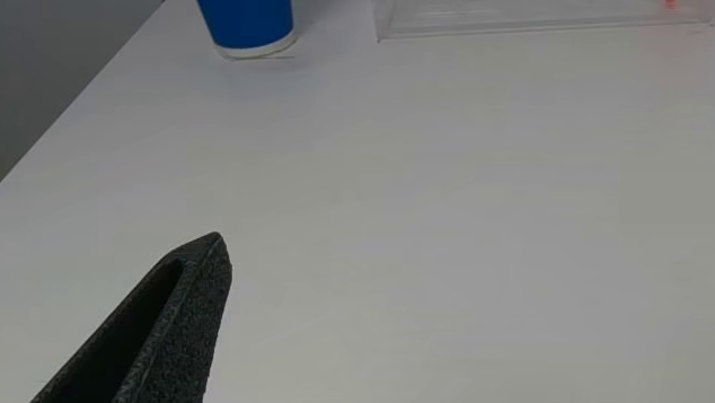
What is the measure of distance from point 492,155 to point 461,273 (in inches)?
3.92

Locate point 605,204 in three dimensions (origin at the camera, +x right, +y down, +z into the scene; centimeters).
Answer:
(12.1, 0.1, 34.2)

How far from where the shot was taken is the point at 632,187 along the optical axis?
13.76 inches

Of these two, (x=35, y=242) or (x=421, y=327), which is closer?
(x=421, y=327)

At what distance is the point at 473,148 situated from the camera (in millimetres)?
403

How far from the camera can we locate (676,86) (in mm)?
428

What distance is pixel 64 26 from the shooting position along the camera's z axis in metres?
0.793

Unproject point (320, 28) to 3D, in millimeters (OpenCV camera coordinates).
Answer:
(-25, -131, 582)

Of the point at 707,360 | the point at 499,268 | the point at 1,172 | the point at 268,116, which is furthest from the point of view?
the point at 1,172

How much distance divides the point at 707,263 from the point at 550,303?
0.239 ft

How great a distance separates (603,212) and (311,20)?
0.336 meters

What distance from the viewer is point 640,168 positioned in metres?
0.363

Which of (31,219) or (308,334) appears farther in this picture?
(31,219)

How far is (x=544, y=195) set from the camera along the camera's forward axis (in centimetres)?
35.6

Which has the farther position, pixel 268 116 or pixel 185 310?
pixel 268 116

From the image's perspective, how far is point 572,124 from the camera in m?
0.410

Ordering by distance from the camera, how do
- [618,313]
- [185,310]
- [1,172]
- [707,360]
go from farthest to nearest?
[1,172] > [618,313] > [707,360] > [185,310]

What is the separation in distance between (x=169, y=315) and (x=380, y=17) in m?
0.464

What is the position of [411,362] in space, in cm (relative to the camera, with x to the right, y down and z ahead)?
(2.1, 6.3, 28.0)

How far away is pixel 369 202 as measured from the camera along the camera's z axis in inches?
14.79

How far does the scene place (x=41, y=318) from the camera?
1.117 feet

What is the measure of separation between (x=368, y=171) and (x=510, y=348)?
0.505 feet

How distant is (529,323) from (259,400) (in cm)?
11.0
